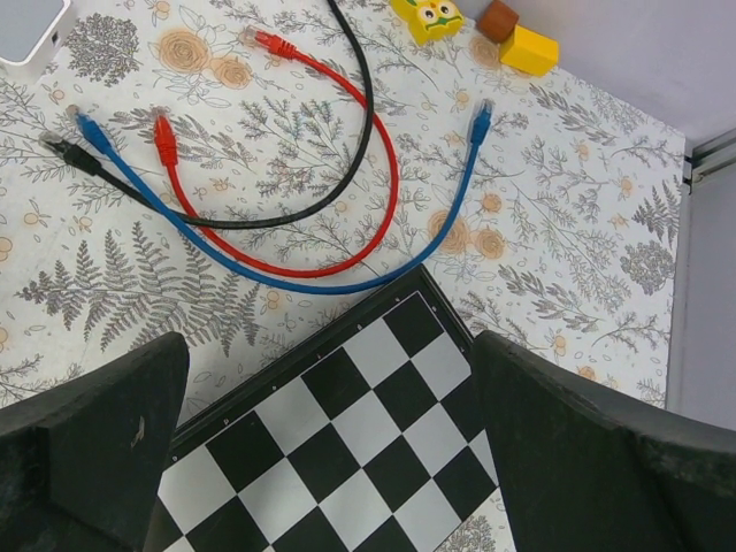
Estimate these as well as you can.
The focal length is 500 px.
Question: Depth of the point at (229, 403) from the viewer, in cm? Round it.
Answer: About 30 centimeters

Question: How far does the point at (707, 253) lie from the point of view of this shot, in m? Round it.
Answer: About 0.56 meters

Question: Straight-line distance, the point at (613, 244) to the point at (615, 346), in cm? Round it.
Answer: About 10 centimeters

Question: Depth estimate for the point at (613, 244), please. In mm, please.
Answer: About 497 millimeters

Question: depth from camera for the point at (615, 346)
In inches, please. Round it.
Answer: About 18 inches

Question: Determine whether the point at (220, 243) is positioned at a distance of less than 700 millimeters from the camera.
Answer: Yes

